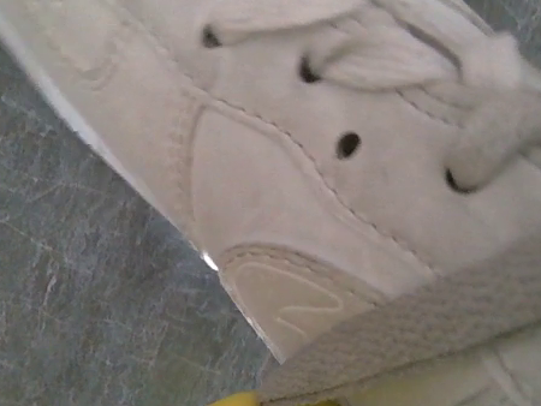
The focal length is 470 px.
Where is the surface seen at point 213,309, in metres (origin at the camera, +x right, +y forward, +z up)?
(-0.017, 0.140, -0.032)

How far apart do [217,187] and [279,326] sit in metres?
0.02

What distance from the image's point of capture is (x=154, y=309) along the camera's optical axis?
0.445 feet

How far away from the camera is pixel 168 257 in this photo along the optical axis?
138 mm

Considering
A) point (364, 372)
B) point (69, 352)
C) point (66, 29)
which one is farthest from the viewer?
point (69, 352)

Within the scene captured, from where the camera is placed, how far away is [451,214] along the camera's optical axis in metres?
0.06

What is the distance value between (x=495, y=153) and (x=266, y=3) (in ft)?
0.13

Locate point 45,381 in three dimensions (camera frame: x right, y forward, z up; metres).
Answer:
(-0.063, 0.127, -0.050)

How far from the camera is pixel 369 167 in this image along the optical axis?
0.07 metres

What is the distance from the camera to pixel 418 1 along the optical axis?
6.9cm

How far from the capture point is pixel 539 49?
173 millimetres

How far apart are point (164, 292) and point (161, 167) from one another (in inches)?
2.55

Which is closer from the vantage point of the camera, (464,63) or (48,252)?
(464,63)

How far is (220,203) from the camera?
0.252 ft

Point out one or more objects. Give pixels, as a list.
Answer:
- flat white lace [463, 309]

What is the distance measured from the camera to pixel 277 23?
0.234 ft

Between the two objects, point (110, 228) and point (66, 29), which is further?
point (110, 228)
